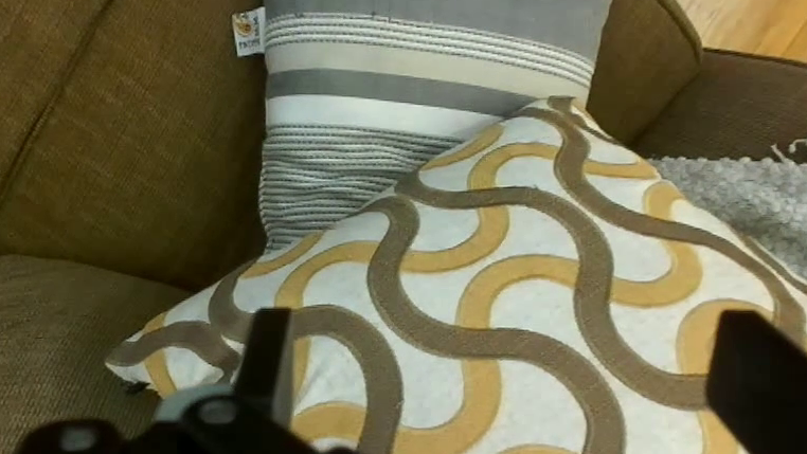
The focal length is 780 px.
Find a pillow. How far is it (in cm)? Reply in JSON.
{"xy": [418, 47], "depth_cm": 69.2}
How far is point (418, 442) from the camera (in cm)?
44.3
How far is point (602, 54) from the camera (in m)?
0.824
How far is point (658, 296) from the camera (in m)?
0.485
